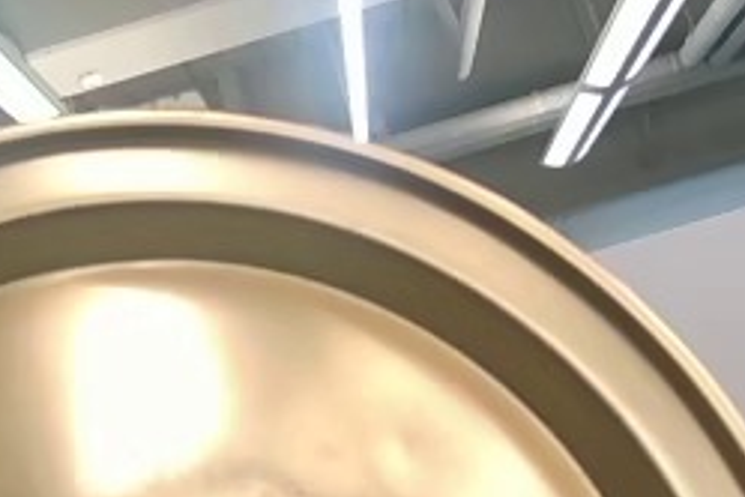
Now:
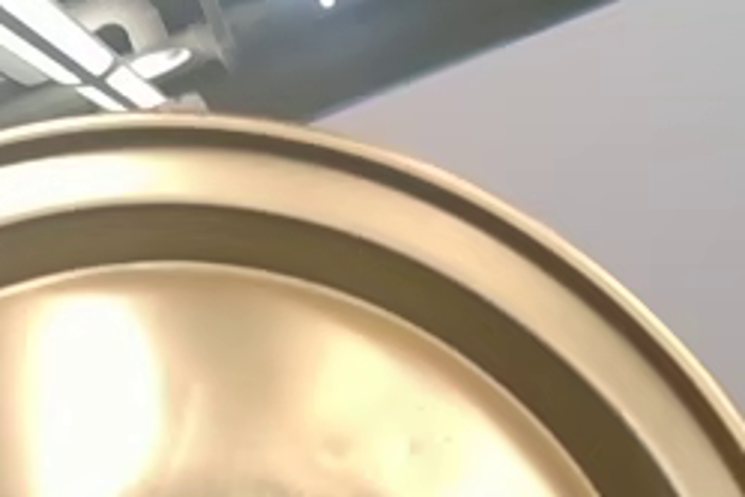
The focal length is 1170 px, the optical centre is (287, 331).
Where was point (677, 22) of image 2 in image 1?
[717, 262]
